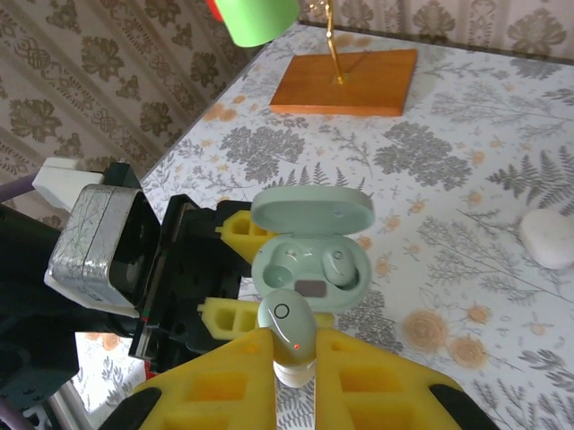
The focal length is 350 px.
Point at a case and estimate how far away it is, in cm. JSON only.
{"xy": [311, 217], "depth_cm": 16.9}
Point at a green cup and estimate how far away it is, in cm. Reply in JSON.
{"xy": [254, 21], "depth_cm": 36.4}
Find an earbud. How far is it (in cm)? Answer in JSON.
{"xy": [339, 269], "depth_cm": 16.8}
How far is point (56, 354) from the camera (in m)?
0.229
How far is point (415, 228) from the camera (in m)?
0.405
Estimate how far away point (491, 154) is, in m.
0.419
